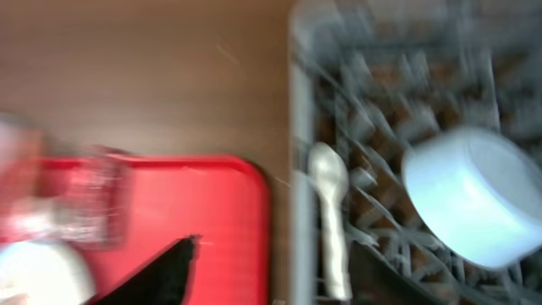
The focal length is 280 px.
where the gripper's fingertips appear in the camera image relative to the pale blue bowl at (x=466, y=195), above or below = below
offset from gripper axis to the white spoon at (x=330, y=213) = 6.7 centimetres right, then 11.5 centimetres down
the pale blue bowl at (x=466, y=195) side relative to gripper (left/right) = right
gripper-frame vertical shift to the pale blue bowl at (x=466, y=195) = 4.5 centimetres down
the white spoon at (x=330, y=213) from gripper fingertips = 21.9 centimetres
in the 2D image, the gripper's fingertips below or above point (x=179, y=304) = above
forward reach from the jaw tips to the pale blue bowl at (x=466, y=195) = 10.4 centimetres
